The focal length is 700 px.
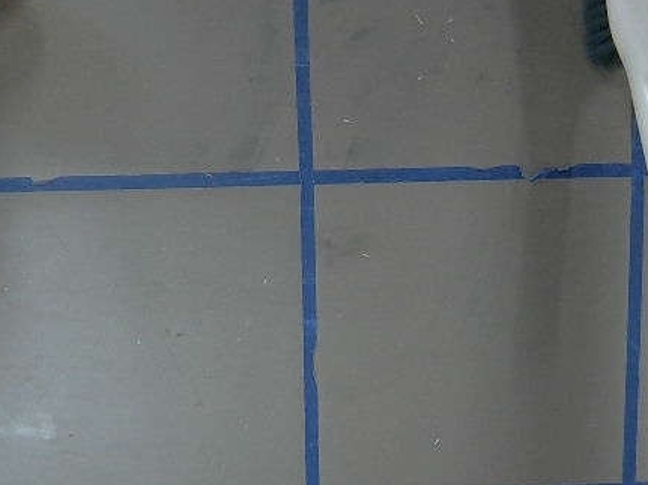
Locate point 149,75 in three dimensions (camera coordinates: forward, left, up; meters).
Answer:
(0.486, 0.119, 0.114)

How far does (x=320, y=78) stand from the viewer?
1.610 ft

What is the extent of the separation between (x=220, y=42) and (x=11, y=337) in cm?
25.4

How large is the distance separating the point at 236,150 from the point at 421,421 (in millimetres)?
237

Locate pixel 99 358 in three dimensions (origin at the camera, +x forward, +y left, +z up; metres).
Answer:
(0.496, 0.160, -0.083)

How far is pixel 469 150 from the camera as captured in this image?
498 mm

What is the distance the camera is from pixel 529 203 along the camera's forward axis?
1.646 ft

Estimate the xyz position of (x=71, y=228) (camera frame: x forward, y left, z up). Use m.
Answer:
(0.490, 0.177, 0.009)

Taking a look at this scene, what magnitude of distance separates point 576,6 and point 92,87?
1.112 ft

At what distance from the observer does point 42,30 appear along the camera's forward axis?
18.98 inches

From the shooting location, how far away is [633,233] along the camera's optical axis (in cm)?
50.6

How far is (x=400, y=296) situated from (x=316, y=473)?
14.6cm

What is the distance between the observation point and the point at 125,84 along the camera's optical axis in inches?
19.12

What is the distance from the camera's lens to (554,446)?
51.3cm

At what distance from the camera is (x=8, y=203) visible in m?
0.487

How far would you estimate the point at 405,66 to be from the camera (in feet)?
1.616

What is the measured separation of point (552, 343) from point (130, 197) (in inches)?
12.65

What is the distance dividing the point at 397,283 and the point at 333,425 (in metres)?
0.115
